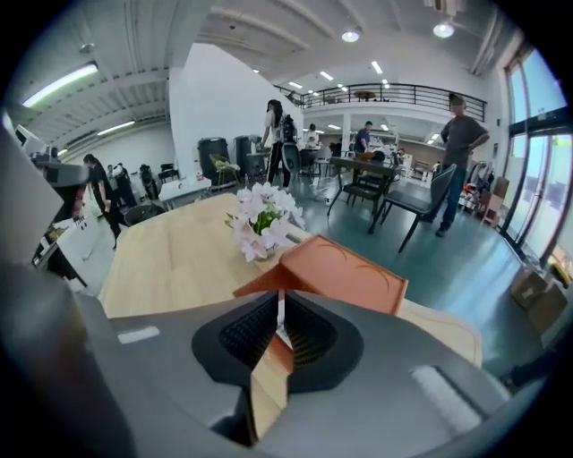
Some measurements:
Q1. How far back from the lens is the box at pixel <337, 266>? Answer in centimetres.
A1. Depth: 26.4cm.

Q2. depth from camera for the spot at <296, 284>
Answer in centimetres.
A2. 26.2cm or so.

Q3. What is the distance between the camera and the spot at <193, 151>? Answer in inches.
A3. Its depth is about 83.2in.

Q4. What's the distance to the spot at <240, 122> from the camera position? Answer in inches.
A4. 103.1in.

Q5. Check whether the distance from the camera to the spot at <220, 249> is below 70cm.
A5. yes

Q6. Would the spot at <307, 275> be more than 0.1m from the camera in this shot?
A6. yes

